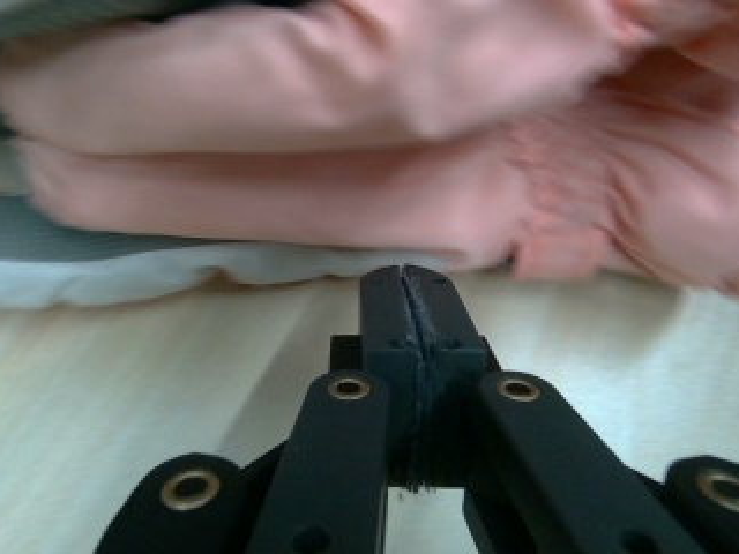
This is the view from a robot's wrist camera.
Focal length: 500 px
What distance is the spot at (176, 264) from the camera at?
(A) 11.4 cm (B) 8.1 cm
(A)
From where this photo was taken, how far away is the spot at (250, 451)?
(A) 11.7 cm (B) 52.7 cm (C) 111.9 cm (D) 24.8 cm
(A)
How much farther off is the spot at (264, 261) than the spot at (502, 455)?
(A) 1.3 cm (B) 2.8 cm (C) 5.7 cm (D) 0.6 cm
(C)
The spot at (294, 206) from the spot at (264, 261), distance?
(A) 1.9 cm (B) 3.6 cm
(A)
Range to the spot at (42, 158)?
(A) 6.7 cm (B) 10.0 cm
(B)
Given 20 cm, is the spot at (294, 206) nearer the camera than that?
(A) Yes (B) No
(A)
